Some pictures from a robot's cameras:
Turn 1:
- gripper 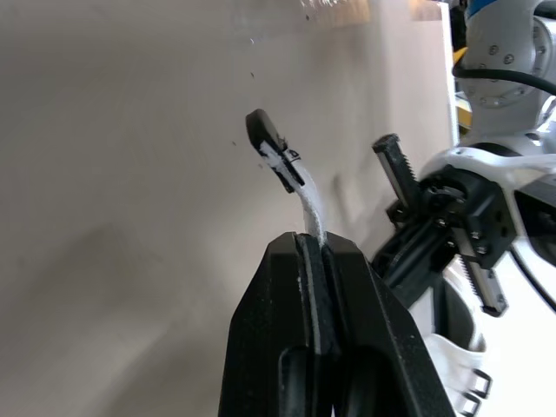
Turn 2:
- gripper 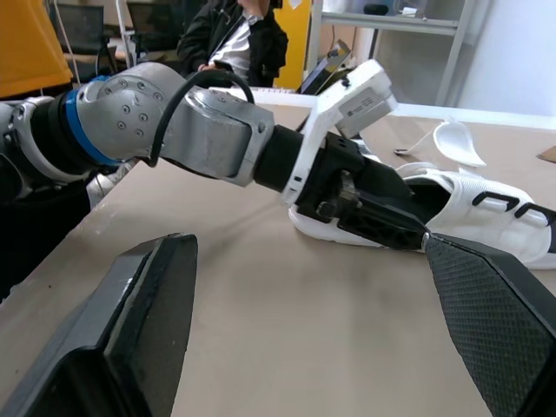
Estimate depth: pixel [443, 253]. Approx. 9.4 cm
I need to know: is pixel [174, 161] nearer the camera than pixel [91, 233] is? Yes
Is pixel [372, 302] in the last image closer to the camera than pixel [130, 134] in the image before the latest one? No
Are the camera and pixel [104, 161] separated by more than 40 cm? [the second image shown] No
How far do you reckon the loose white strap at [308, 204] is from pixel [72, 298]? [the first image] Approx. 7.0 cm
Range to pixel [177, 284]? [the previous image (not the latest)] Approx. 12.1 cm
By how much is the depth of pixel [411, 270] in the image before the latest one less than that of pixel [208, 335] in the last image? 4.7 cm
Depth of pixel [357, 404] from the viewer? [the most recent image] Approx. 18.8 cm
